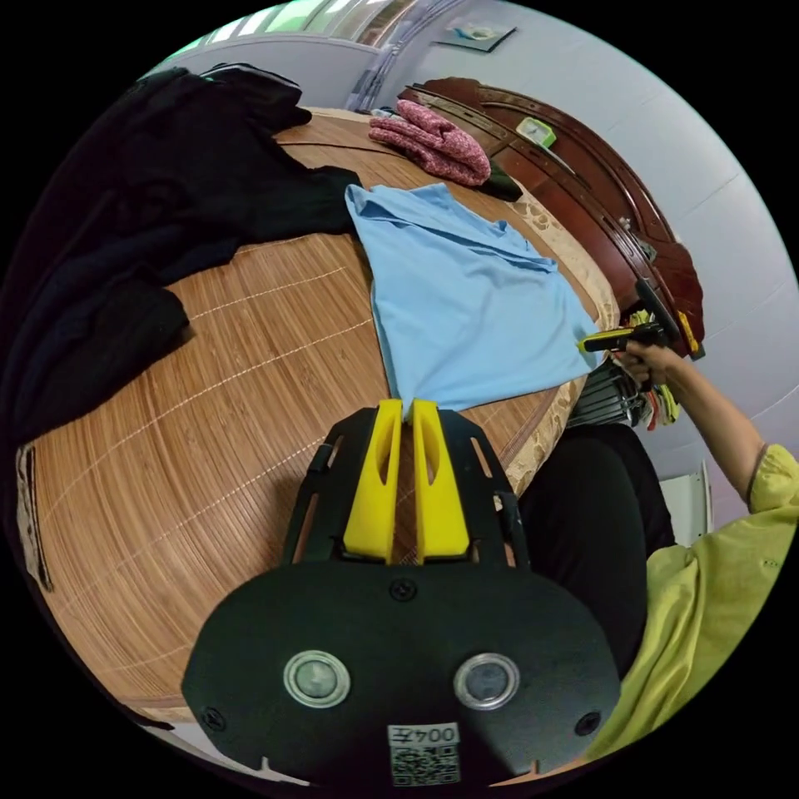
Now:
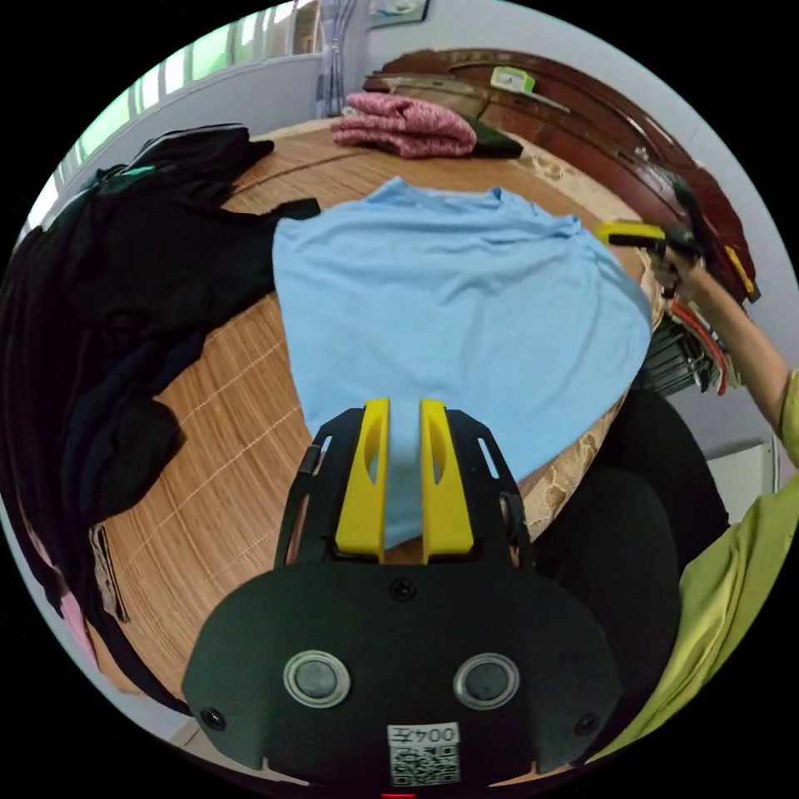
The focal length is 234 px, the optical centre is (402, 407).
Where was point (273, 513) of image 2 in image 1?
[305, 433]
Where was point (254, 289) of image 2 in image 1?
[303, 225]
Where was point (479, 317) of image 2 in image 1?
[487, 309]
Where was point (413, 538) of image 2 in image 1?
hidden
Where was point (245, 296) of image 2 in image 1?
[291, 228]
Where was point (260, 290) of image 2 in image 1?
[310, 228]
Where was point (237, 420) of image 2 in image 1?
[271, 328]
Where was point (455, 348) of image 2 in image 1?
[472, 324]
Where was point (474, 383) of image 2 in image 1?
[486, 352]
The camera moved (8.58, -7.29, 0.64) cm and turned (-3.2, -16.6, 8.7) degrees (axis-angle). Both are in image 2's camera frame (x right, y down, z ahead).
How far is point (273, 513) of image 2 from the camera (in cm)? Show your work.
Match in image 1: (305, 433)
Lens distortion: too large to triangulate
Depth by eye ≈ 16.2 cm
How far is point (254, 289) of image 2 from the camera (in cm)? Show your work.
Match in image 1: (303, 225)
Lens distortion: too large to triangulate
Depth by eye ≈ 21.7 cm
